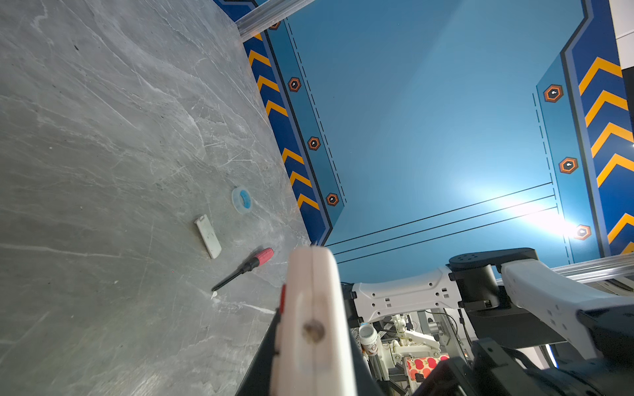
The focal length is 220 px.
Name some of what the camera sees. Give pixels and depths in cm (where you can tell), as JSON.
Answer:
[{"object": "white battery cover", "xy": [208, 236], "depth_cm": 32.2}, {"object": "blue tape ring", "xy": [241, 200]}, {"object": "remote", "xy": [312, 326]}, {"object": "red-handled screwdriver", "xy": [245, 267], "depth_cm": 37.9}]

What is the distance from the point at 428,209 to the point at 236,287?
646 mm

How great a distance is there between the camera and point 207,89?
443mm

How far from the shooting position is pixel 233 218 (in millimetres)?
403

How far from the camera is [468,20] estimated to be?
62.8 centimetres

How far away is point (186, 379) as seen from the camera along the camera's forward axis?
0.24m

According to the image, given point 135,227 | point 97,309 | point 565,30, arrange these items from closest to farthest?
point 97,309, point 135,227, point 565,30

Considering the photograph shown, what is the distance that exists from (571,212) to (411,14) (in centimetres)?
72.1

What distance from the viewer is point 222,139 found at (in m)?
0.44

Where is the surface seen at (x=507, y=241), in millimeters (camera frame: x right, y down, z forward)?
(633, 141, 706)

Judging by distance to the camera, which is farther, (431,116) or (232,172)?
(431,116)

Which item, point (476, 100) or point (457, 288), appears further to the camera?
point (476, 100)

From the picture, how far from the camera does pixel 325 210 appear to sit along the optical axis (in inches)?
32.09

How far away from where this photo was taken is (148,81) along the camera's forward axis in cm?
31.0

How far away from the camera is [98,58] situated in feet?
0.83

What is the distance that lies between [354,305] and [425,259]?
442mm

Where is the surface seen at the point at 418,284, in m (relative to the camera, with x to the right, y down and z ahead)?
(0.213, 0.166, 0.431)

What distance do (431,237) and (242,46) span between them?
849 mm
